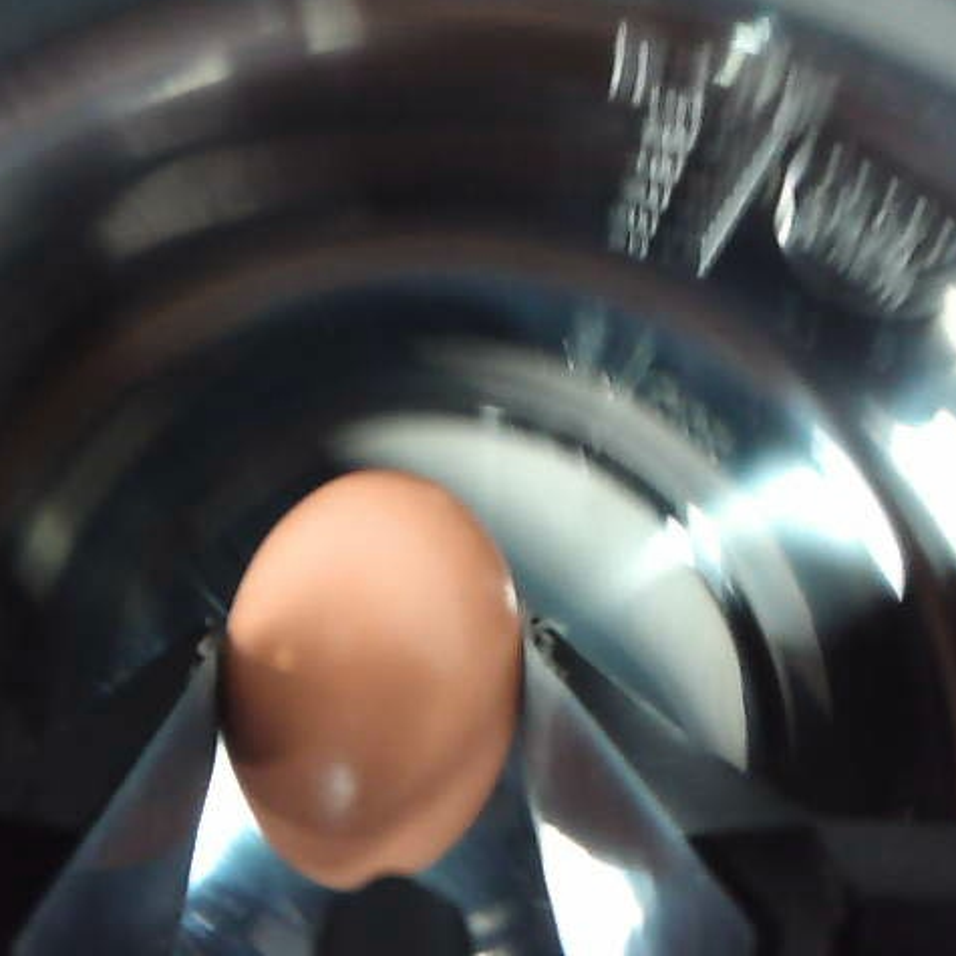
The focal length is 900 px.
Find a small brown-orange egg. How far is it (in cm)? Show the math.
Position in the image: (373, 663)
Endpoints: (371, 471), (371, 878)
Size in the image = 878 - 471 = 407 px
True size ≈ 5.3 cm
Depth = focal length * true size / size in the image = 900 * 5.3 / 407 = 11.7 cm
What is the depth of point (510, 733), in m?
0.120
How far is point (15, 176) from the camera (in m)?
0.138
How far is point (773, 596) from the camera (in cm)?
17.4
